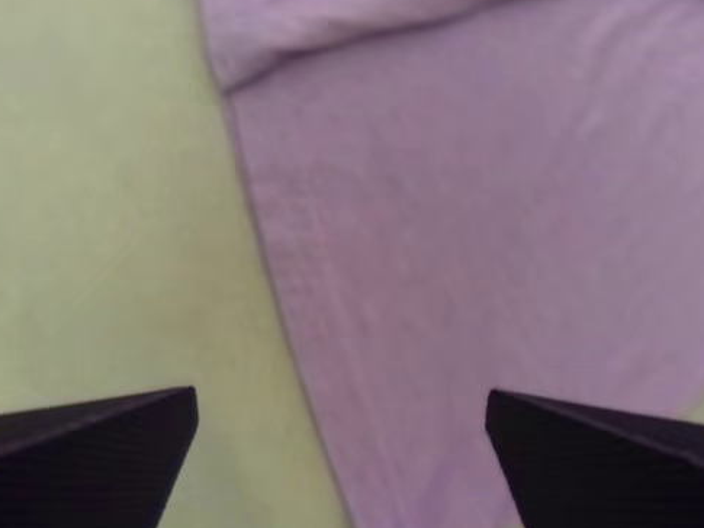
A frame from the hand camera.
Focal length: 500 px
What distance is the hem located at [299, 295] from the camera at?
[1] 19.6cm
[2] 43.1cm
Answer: [1] 19.6cm
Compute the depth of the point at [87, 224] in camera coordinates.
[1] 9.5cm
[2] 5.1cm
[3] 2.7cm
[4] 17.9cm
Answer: [4] 17.9cm
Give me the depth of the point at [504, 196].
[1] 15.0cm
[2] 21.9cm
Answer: [2] 21.9cm
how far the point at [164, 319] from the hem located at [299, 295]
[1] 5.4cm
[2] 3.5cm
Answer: [1] 5.4cm
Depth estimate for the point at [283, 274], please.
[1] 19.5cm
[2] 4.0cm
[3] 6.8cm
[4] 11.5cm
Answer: [1] 19.5cm
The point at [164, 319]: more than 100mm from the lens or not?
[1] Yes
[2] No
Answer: [1] Yes
